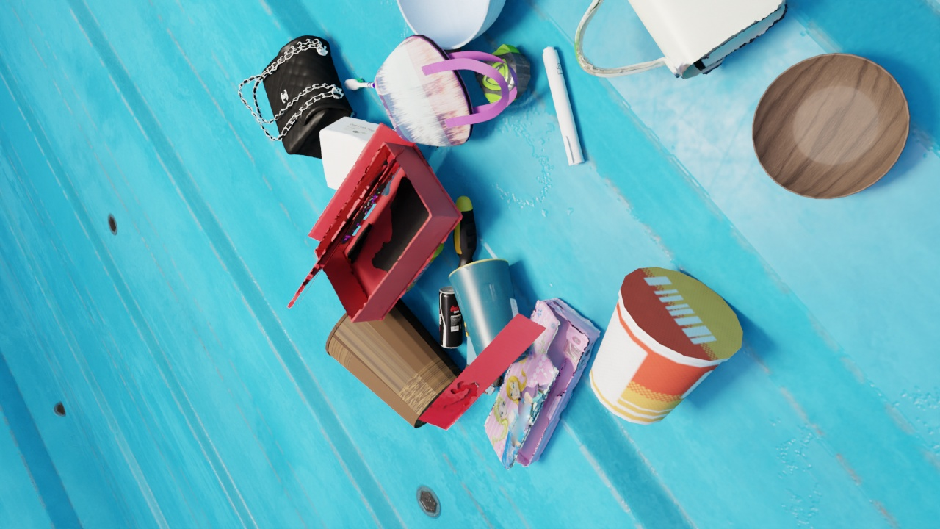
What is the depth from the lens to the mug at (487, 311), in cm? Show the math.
Edge pixels: (464, 264), (482, 351)
True span across the line of sight ~ 10.9 cm
Apparent span = sqrt((482 - 464)**2 + (351 - 264)**2) = 89 px
Focal length ~ 670 px
Depth = focal length * true span / apparent span = 670 * 10.9 / 89 = 82.1 cm
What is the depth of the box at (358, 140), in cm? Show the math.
Edge pixels: (328, 186), (401, 137)
True span across the line of sight ~ 12.2 cm
Apparent span = sqrt((401 - 328)**2 + (186 - 137)**2) = 88 px
Depth = focal length * true span / apparent span = 670 * 12.2 / 88 = 92.9 cm
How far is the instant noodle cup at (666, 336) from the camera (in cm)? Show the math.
Edge pixels: (596, 397), (713, 291)
True span across the line of sight ~ 16.2 cm
Apparent span = sqrt((713 - 596)**2 + (397 - 291)**2) = 158 px
Depth = focal length * true span / apparent span = 670 * 16.2 / 158 = 68.7 cm
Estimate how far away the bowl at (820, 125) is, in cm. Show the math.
Edge pixels: (752, 126), (909, 126)
True span across the line of sight ~ 13.4 cm
Apparent span = 909 - 752 = 157 px
Depth = focal length * true span / apparent span = 670 * 13.4 / 157 = 57.2 cm
